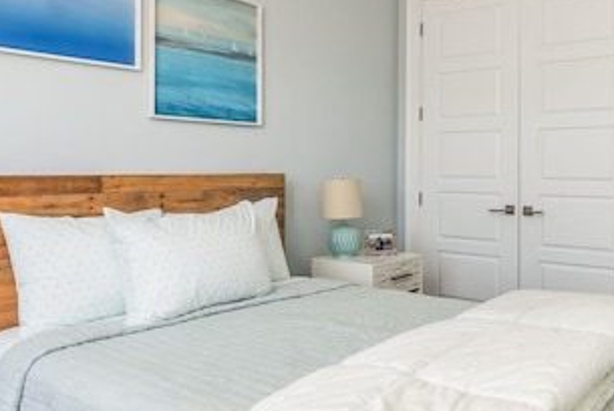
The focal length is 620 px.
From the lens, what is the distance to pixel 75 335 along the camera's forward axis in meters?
2.04

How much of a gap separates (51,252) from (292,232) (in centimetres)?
160

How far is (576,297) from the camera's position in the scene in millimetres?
2047

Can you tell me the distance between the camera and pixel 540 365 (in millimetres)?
1340

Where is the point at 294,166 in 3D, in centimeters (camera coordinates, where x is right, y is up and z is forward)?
(-6, 23, 361)

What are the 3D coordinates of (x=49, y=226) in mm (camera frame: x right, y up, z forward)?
(-882, -65, 2307)

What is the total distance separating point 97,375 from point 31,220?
2.68 ft

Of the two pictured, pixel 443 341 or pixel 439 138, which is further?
pixel 439 138

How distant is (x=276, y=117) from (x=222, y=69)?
1.46 ft

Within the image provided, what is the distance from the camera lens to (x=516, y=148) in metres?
3.80

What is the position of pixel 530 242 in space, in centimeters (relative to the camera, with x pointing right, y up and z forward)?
(140, -23, 378)

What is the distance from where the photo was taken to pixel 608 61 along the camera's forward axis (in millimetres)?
3395

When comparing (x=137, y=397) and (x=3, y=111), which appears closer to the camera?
(x=137, y=397)

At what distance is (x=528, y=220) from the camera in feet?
12.4

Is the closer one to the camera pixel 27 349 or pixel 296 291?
pixel 27 349

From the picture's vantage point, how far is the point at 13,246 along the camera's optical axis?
89.0 inches

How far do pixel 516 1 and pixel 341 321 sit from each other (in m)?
2.61

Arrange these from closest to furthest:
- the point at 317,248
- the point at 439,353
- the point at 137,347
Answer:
the point at 439,353
the point at 137,347
the point at 317,248

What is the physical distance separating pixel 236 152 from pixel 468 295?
1.86 meters

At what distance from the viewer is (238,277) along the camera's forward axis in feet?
8.03

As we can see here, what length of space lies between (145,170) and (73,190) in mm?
405

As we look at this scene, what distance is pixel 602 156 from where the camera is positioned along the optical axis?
11.3ft

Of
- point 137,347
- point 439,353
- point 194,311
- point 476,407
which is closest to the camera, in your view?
point 476,407
